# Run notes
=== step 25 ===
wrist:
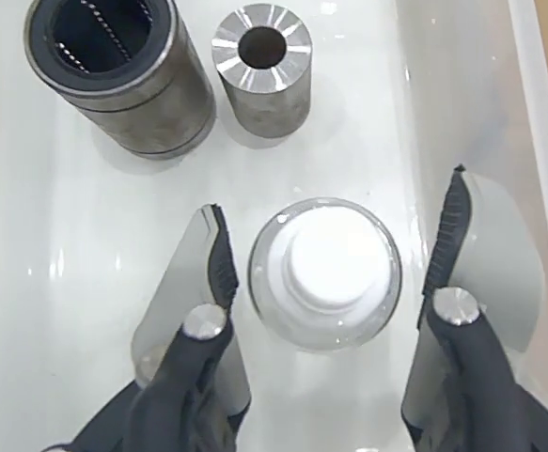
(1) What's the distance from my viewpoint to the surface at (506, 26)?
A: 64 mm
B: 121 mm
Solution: B
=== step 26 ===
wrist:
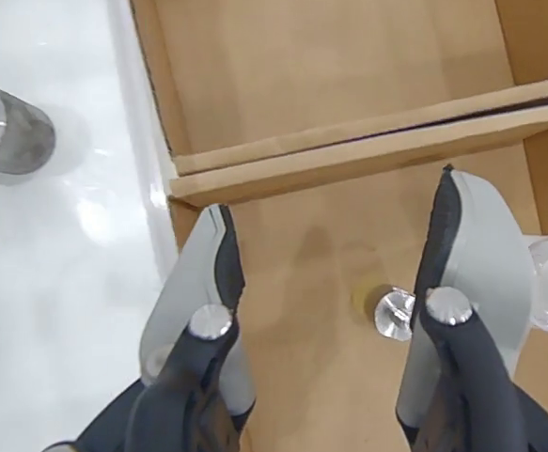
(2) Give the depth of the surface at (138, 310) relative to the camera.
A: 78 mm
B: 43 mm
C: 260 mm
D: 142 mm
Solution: C
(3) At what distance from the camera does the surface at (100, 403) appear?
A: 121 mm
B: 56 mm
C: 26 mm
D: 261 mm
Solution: D
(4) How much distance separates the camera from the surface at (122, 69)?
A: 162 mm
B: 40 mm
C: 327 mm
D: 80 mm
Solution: A
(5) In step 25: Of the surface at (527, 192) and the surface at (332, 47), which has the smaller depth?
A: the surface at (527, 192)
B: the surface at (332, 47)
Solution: A
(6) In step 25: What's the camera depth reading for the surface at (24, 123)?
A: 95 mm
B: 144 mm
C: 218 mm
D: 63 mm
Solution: C
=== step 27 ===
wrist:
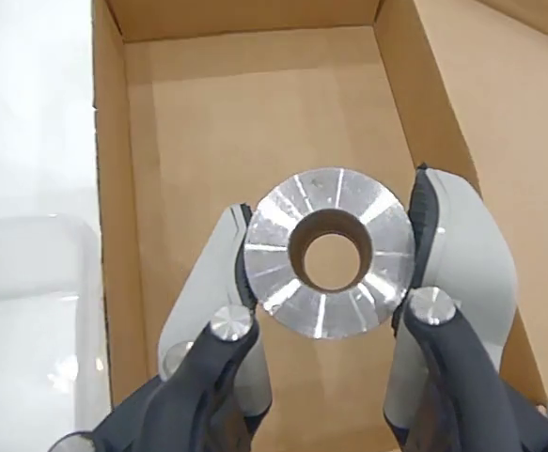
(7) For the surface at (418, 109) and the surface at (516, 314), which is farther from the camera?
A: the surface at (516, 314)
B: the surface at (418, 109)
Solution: B
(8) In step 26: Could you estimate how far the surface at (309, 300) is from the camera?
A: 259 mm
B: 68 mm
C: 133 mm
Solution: A
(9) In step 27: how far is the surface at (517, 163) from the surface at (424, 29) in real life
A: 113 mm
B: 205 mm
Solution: A
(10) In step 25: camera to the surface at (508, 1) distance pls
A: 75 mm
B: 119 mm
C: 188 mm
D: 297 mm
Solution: B
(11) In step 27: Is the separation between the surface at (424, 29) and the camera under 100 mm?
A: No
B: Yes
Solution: A
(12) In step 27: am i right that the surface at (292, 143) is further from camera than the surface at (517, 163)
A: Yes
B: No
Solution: A
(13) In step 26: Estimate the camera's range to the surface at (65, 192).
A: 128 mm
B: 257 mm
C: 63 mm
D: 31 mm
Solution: B
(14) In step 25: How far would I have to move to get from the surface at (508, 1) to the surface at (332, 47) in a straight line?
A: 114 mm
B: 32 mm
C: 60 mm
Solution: A
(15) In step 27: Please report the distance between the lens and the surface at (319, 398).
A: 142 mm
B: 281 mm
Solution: B
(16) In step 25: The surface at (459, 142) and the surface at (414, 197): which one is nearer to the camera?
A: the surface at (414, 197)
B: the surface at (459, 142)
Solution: B
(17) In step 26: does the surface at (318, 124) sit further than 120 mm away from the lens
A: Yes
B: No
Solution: A
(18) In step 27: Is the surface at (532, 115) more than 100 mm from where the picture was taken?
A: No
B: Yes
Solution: B
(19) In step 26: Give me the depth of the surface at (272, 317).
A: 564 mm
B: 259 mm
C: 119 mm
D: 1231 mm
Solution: B
